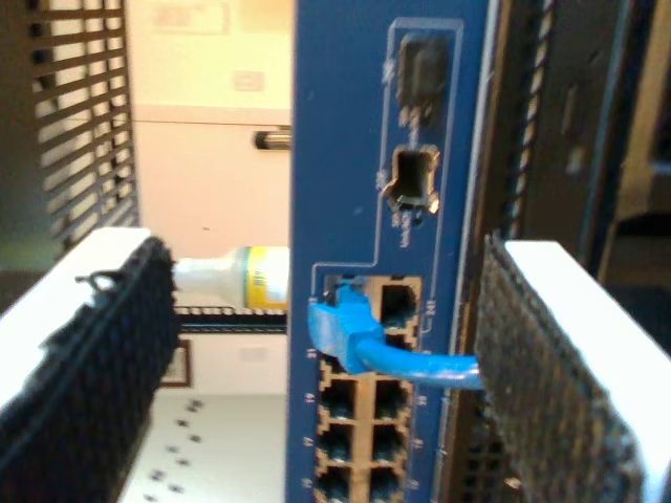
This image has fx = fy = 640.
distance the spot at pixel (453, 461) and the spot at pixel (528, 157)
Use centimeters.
roughly 9 cm

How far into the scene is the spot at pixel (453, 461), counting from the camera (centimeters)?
18 cm.

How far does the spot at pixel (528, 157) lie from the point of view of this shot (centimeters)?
It's roughly 14 cm from the lens.

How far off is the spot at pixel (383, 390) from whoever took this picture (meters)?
Around 0.18 m.

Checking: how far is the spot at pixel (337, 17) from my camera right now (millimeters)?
Estimated at 140 mm.

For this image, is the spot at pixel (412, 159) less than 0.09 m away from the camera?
Nope

